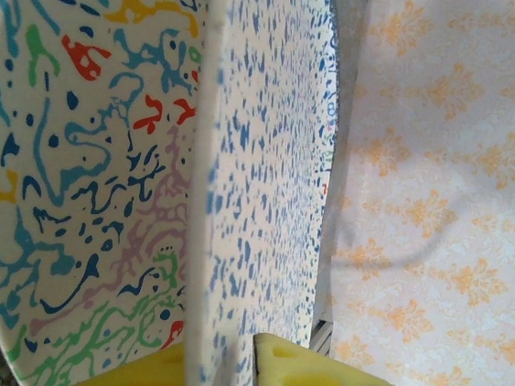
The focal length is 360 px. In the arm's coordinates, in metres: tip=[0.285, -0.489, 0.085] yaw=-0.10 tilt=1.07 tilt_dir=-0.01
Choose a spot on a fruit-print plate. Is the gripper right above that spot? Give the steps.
Fruit-print plate: pixel (84, 100)
Where the gripper would land: (102, 303)
Error right in the picture ≈ 0.005 m, ignoring height (the point only appears left of the landing spot because of the viewpoint)
Error up in the picture ≈ 0.062 m
Picture right, in the arm's axes = (cos(yaw), sin(yaw)) = (cos(-0.10), sin(-0.10)) = (0.995, -0.100)
Picture up, in the arm's axes = (-sin(yaw), cos(yaw)) = (0.100, 0.995)
Move = error right × picture right + error up × picture up = 0.005 × (0.995, -0.100) + 0.062 × (0.100, 0.995) = (0.011, 0.061) m
New position = tip + move = (0.285, -0.489) + (0.011, 0.061) = (0.296, -0.428) m
Distance to move = √(0.011² + 0.061²) = 0.062 m
Lined up (within 0.02 m)? 0.062 ≥ 0.02, so no
